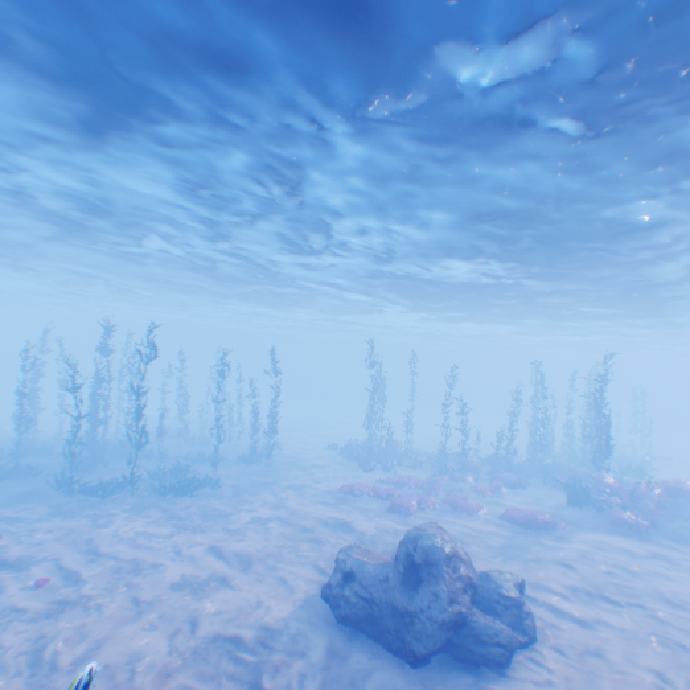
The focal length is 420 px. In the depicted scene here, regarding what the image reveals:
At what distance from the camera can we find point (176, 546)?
1448 cm

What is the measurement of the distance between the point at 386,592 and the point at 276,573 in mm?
4338

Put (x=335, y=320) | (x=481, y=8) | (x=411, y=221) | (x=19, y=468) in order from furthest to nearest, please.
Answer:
(x=335, y=320)
(x=19, y=468)
(x=411, y=221)
(x=481, y=8)

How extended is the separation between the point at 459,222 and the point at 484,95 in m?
7.85

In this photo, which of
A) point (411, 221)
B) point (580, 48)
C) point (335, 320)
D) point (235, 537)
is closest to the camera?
point (580, 48)

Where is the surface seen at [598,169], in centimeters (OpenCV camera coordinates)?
(749, -513, 1221)

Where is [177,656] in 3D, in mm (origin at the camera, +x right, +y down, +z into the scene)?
(-3531, 6648, 8977)

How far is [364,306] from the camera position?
132ft

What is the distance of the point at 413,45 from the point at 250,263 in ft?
66.3

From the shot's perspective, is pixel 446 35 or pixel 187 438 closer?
pixel 446 35

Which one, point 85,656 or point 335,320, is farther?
point 335,320

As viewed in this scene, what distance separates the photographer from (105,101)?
451 inches

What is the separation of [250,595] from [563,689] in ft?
25.7

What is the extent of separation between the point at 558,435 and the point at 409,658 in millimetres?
51546

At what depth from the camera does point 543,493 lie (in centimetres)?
2357

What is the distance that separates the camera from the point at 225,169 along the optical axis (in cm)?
1462

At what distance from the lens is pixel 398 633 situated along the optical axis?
30.5 feet

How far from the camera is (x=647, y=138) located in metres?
10.5

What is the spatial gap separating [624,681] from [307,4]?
14.7 meters

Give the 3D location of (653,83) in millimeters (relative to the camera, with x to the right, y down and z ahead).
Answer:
(6484, -5448, 8684)

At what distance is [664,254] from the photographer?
18827 mm

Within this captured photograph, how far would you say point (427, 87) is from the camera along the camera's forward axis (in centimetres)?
959

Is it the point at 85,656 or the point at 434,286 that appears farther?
the point at 434,286
